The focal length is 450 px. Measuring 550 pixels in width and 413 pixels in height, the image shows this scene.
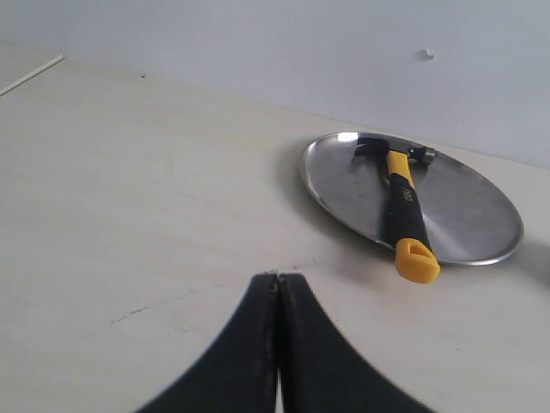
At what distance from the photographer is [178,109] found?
611mm

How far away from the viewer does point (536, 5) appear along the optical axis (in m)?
0.564

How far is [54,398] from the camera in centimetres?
27.1

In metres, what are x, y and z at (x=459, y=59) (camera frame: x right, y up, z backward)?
(0.255, 0.203, -0.618)

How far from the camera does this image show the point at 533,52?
1.972 ft

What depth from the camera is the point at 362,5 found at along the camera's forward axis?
1.925 feet

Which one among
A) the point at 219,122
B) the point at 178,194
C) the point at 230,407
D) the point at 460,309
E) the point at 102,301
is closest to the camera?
the point at 230,407

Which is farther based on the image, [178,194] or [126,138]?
[126,138]

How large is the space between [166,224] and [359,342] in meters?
0.196

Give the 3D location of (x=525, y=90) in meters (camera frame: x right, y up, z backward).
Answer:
(0.353, 0.164, -0.634)

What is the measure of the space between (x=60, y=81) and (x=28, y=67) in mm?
57

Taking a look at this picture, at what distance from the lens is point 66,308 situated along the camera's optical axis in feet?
1.056

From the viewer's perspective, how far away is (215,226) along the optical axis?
42.5cm

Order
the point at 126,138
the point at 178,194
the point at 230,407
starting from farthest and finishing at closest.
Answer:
the point at 126,138 > the point at 178,194 > the point at 230,407

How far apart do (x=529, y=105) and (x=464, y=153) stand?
0.107 metres

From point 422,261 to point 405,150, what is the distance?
0.886ft

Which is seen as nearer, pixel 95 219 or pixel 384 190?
pixel 95 219

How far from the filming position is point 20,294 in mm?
323

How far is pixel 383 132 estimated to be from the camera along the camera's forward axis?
69.6 cm

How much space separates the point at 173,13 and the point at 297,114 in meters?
0.226

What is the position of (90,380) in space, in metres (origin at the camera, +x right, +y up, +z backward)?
(-0.113, -0.106, -0.284)

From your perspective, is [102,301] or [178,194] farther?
[178,194]

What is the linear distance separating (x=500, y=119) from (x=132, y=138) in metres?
0.519
